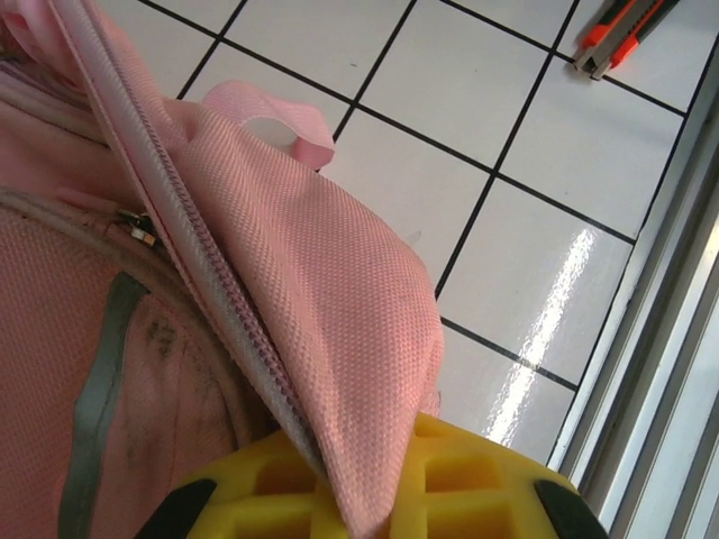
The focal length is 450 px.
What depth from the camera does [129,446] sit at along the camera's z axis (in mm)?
100

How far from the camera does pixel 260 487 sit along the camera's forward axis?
0.209 feet

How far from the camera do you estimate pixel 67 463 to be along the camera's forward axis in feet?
0.334

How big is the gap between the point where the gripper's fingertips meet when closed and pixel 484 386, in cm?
18.2

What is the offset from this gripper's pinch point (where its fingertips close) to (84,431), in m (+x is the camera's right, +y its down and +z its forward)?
(-0.064, 0.002, 0.007)

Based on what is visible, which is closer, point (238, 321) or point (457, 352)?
point (238, 321)

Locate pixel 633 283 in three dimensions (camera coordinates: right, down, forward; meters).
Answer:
(0.170, 0.007, 0.272)

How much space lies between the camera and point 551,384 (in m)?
0.260

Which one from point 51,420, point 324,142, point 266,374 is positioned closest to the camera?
point 266,374

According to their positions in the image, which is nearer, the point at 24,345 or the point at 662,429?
the point at 24,345

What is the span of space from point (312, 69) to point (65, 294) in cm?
23.3

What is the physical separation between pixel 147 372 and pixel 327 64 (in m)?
0.250

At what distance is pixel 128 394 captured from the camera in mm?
100

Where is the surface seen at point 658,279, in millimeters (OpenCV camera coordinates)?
(187, 4, 273)

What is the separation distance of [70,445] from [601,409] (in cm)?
26.5

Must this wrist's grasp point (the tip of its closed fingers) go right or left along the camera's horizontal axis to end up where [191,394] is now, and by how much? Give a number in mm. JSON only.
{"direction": "left", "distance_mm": 37}

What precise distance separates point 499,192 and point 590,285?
0.262 ft

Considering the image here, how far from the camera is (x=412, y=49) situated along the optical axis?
0.967ft

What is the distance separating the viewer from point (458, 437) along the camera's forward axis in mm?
78

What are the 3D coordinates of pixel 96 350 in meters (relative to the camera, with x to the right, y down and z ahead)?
(-0.062, 0.019, 0.104)

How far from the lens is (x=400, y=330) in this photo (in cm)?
7.3

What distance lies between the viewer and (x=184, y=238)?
7.0 centimetres

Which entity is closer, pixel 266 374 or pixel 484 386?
pixel 266 374

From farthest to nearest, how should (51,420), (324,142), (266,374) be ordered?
(324,142), (51,420), (266,374)

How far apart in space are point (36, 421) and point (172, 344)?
0.134 feet

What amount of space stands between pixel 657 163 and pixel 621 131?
3.1 centimetres

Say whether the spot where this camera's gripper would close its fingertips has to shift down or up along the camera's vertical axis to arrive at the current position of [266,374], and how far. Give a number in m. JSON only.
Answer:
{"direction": "up", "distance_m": 0.019}
